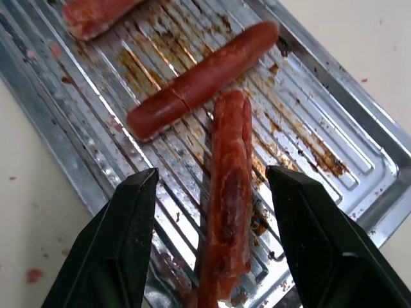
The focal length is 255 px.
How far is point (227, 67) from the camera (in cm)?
12.7
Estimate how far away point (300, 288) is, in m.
0.075
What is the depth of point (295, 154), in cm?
12.9
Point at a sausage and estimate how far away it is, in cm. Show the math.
Position in the image: (227, 204)
Edge pixels: (209, 198), (252, 201)
Span in pixels = √((252 - 209)² + (201 - 198)²) = 43 px
Physical span ≈ 1.7 cm
Distance from the camera = focal length × physical span / span in pixels = 255 × 1.7 / 43 = 10.1 cm
